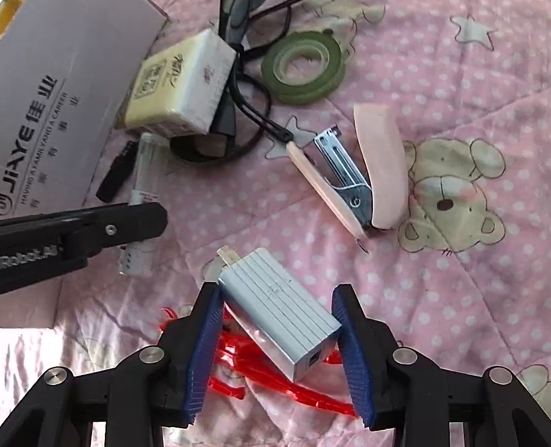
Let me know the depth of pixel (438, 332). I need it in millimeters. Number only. 126
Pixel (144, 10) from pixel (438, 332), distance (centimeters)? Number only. 30.5
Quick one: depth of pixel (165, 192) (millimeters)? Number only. 204
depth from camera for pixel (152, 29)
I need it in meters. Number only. 0.237
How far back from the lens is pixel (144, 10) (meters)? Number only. 0.221
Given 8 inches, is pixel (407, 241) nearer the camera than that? Yes.
